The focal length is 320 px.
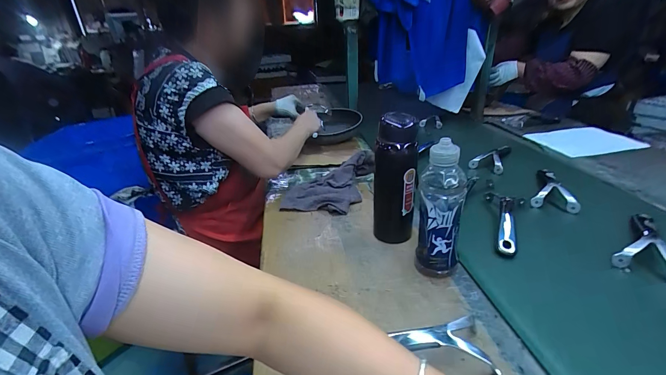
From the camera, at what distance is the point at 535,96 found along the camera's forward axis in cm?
150.9

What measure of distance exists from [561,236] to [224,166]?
0.748 meters

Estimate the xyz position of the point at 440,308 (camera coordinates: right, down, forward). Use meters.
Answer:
(0.160, 0.181, 0.471)

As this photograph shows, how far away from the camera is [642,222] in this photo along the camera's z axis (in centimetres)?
60.4

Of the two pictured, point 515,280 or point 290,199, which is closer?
point 515,280

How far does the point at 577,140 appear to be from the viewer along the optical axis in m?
1.072

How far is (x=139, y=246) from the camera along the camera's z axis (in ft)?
0.695

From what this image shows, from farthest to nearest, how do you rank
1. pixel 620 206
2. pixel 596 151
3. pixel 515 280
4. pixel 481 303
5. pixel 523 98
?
pixel 523 98, pixel 596 151, pixel 620 206, pixel 515 280, pixel 481 303

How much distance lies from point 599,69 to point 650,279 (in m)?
1.173

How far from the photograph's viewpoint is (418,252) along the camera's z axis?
53.6 centimetres

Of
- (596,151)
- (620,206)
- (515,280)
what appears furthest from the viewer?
(596,151)

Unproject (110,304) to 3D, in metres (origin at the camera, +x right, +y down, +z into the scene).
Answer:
(-0.138, 0.072, 0.196)

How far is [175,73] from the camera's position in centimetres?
67.8

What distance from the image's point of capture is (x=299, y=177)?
2.881ft

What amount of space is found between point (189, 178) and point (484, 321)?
66.8cm

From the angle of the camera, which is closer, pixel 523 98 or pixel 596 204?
pixel 596 204

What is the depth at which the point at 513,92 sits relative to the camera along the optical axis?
1.514 m

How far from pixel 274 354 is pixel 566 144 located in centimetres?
117.5

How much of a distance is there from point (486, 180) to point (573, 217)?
19.3 centimetres

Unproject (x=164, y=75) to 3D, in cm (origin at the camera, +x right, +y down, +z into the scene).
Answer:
(-36.4, -24.2, 68.1)

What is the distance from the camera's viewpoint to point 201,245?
0.272 m

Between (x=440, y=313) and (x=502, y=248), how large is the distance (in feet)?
0.633

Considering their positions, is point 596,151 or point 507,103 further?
point 507,103
